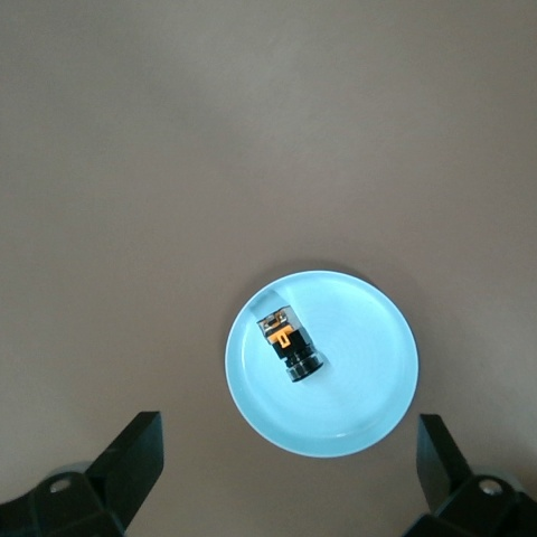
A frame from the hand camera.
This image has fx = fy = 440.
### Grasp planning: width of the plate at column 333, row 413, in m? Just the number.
0.189

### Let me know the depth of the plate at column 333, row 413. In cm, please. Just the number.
43.6

